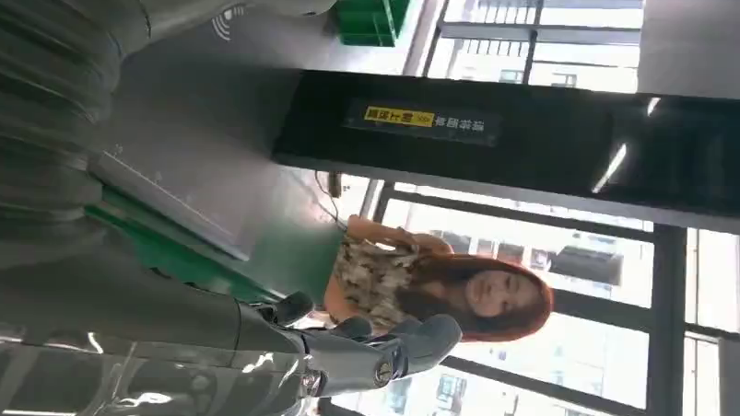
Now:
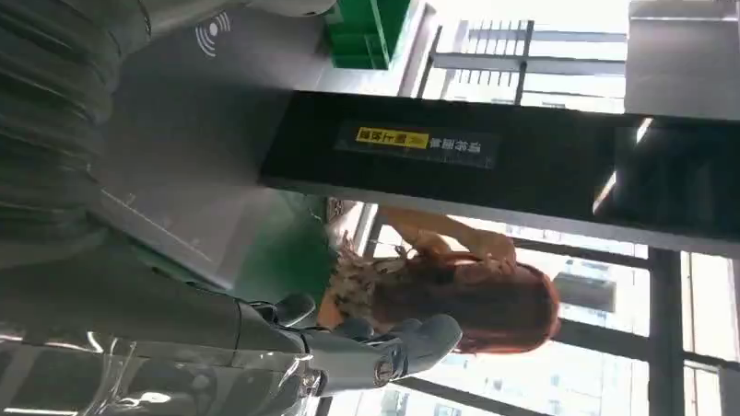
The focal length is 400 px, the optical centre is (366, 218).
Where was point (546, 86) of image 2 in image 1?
[558, 56]
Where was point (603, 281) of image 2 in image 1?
[609, 254]
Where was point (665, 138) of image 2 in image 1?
[673, 118]
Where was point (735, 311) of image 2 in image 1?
out of view
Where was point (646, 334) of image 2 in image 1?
[649, 307]
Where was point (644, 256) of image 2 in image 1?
[650, 230]
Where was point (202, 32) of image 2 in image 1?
[218, 18]
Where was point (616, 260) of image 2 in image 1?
[622, 233]
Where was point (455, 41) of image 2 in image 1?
[464, 10]
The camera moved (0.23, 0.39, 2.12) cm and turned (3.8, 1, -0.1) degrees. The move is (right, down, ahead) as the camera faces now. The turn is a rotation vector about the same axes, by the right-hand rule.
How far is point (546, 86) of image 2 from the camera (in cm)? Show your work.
Same point in image 1: (558, 56)
Lens distortion: small
Corrected for the turn = (558, 56) rotated by (-3.8, -1, 0.1) degrees = (545, 88)
Shift in y = 88 - 86 = 2 px, too small to triangulate
Depth by eye ≈ 356.2 cm
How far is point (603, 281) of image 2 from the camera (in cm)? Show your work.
Same point in image 1: (609, 254)
Lens distortion: small
Corrected for the turn = (609, 254) rotated by (-3.8, -1, 0.1) degrees = (601, 281)
Shift in x = 601 - 603 = -2 px, too small to triangulate
Depth by eye ≈ 274.1 cm
